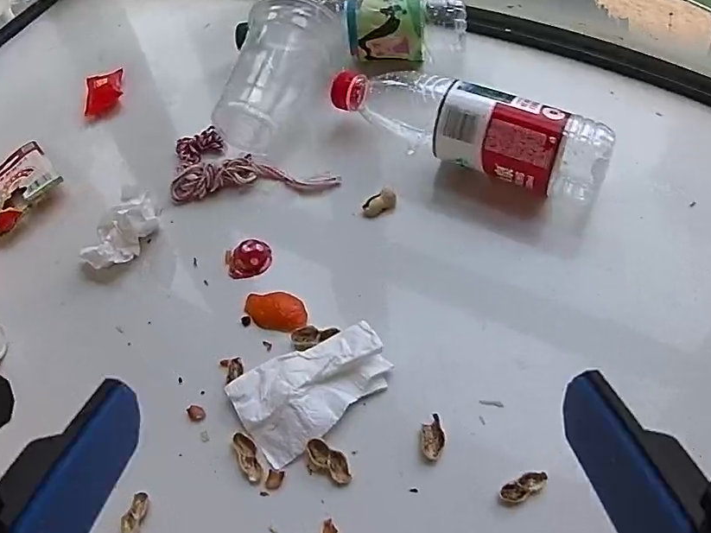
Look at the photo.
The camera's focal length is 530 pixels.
(1) what length is the white tissue at 289,399
(Unit: centimetres) Leave out the unit.
Solution: 9.6
(2) Roughly how far is the white tissue at 289,399 from the red dotted wrapper at 102,87 in the actual scene? (Unit: centimetres) Leave out the unit.
Solution: 40.3
